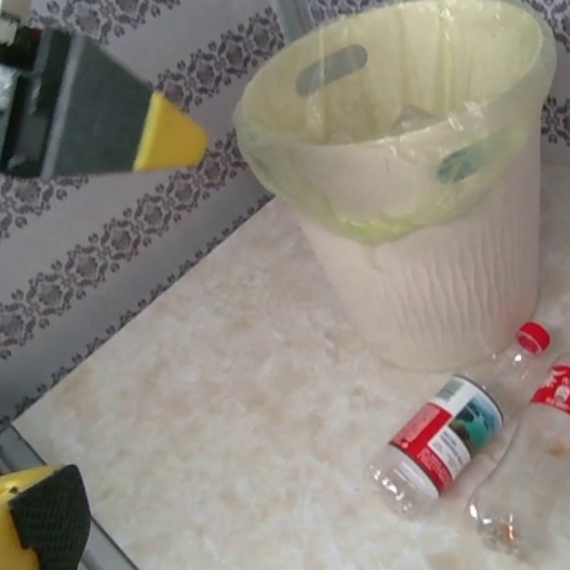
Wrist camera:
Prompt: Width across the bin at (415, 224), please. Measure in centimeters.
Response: 24.6

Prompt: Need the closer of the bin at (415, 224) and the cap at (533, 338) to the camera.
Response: bin

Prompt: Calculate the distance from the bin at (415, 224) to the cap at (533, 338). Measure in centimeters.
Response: 20.1

